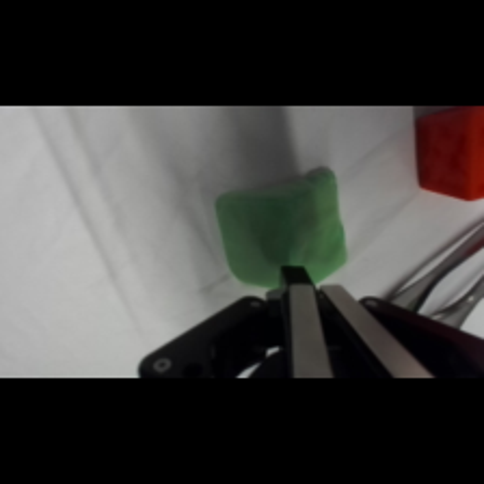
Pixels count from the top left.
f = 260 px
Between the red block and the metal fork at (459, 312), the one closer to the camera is the red block.
